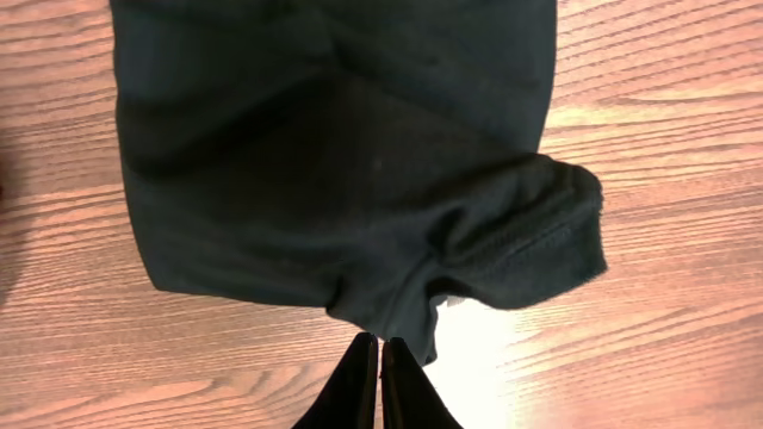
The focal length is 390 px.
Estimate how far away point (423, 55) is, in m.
0.207
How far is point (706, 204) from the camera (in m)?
0.251
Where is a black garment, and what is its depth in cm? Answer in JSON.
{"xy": [342, 185], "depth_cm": 23.3}
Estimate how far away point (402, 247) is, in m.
0.252
